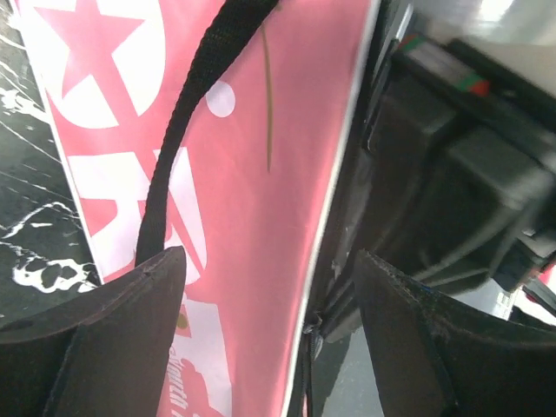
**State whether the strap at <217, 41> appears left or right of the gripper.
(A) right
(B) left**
B

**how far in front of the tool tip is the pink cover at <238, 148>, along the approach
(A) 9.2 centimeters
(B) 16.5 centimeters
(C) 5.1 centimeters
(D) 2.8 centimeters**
C

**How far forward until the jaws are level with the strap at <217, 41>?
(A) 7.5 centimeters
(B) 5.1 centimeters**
A

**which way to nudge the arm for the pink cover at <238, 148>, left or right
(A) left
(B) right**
A

